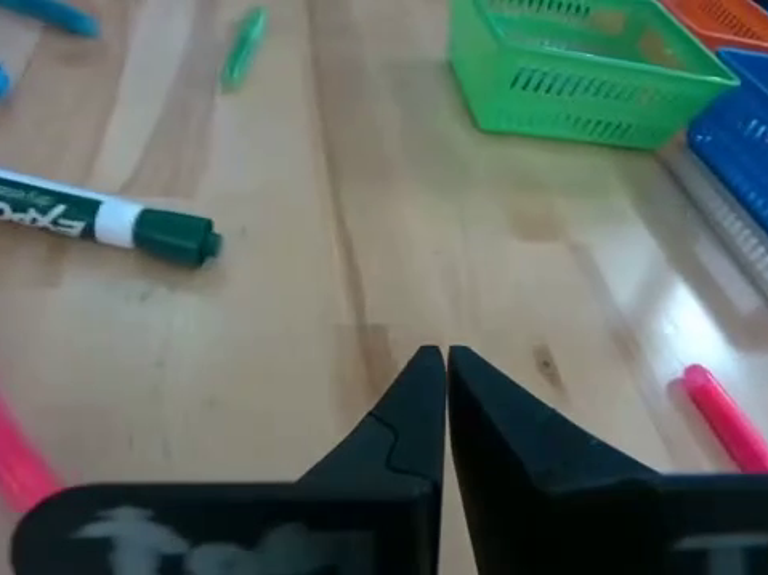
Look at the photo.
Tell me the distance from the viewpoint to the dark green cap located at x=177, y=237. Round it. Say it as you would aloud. eighteen centimetres
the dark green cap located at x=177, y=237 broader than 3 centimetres no
